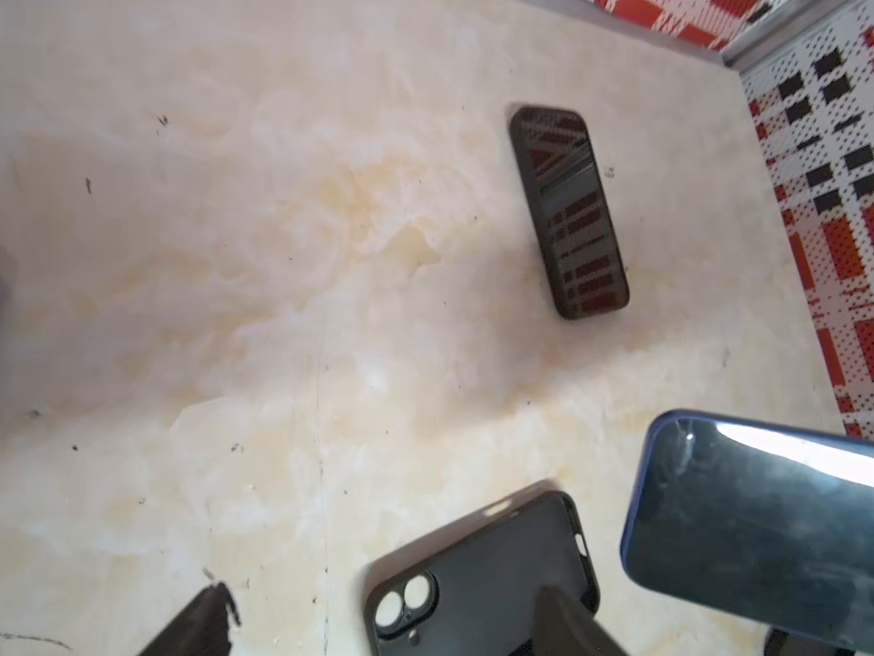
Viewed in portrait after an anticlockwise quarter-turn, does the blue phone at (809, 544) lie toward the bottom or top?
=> top
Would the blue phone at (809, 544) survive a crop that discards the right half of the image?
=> no
